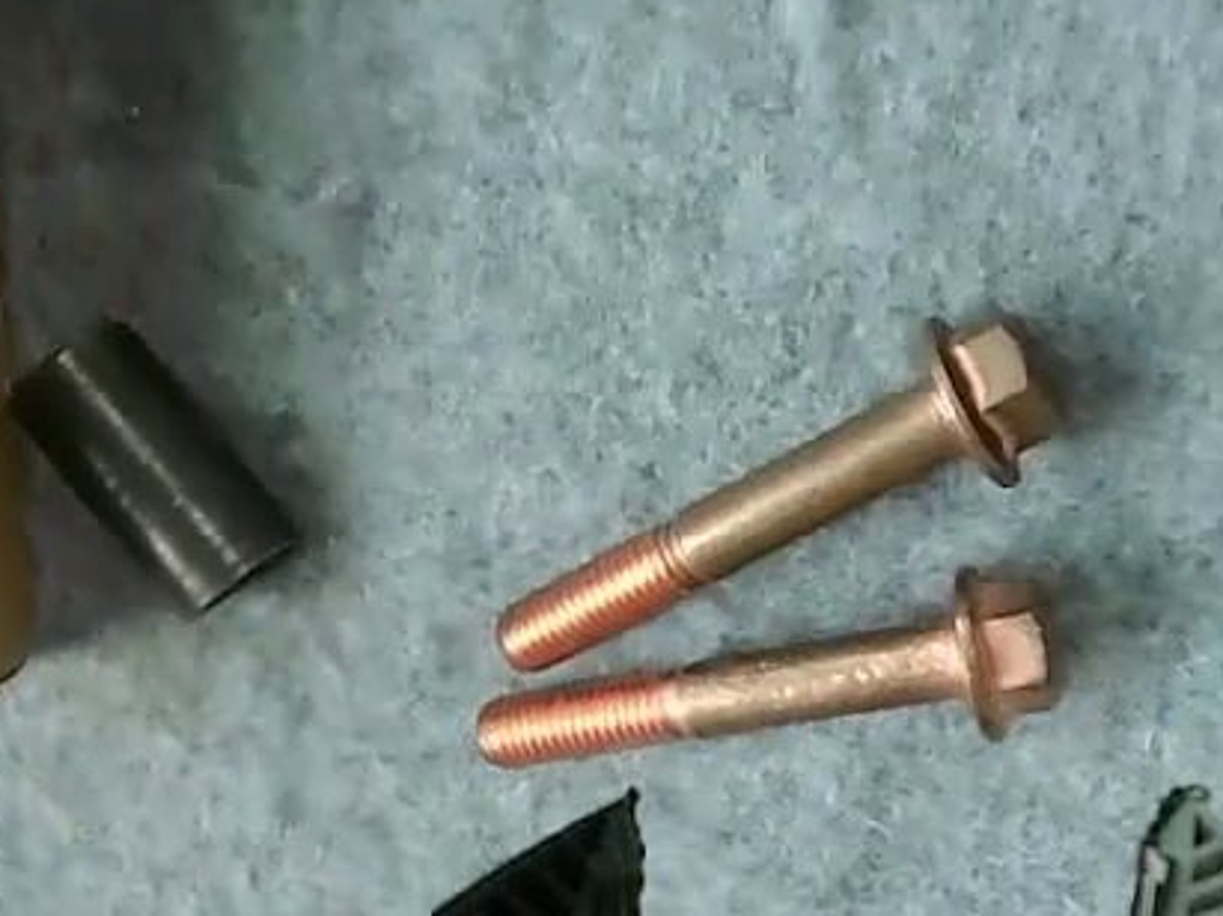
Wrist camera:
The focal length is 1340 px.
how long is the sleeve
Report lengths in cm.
About 3.5 centimetres, I think.
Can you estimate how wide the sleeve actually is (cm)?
About 1.8 centimetres.
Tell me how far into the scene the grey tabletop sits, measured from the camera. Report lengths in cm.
I'd estimate 15.3 centimetres.
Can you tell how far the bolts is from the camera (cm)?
15.6 centimetres or so.
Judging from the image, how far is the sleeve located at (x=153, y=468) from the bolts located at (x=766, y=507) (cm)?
It's about 7.5 centimetres.
